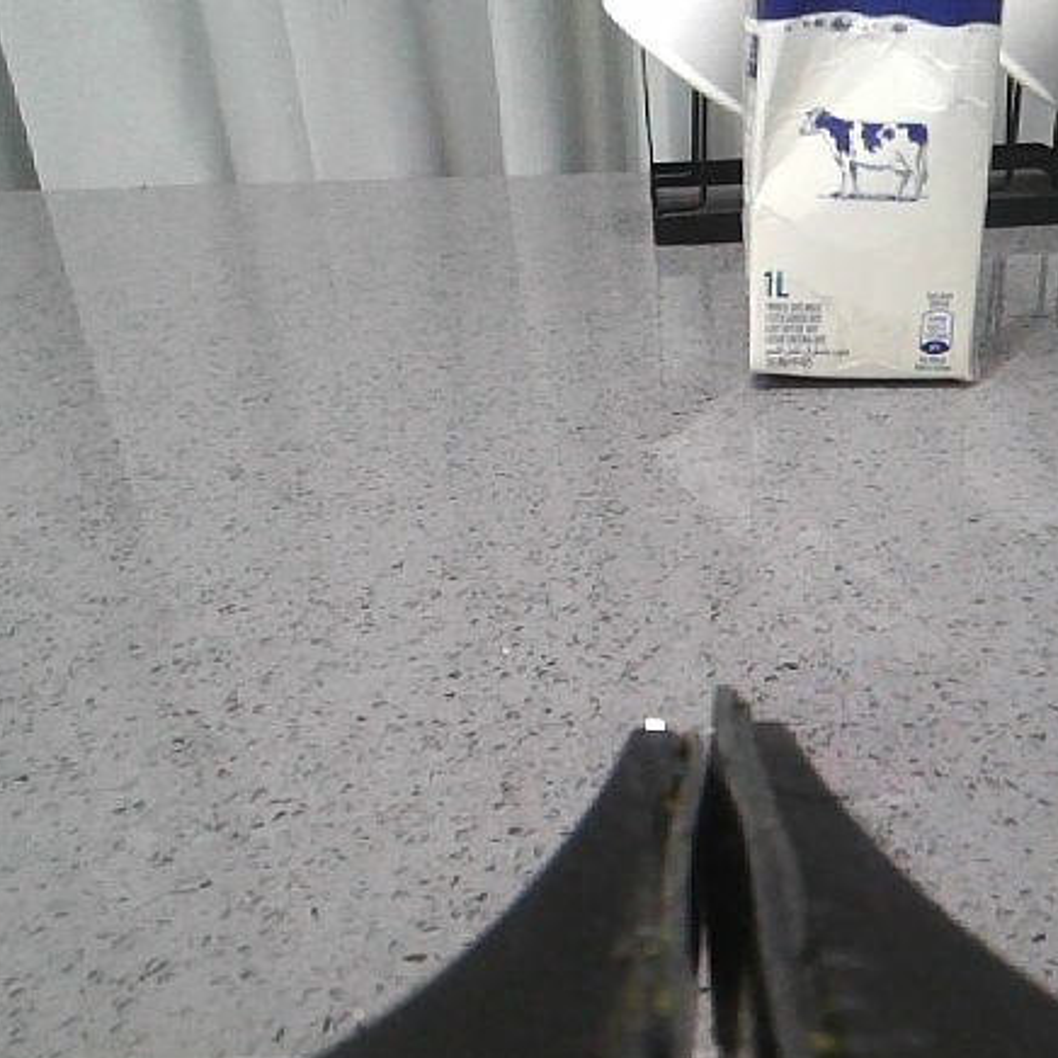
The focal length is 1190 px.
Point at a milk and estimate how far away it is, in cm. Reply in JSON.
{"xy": [869, 90], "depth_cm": 35.0}
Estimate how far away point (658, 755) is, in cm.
10.4
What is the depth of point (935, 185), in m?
0.359
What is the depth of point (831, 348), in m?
0.387
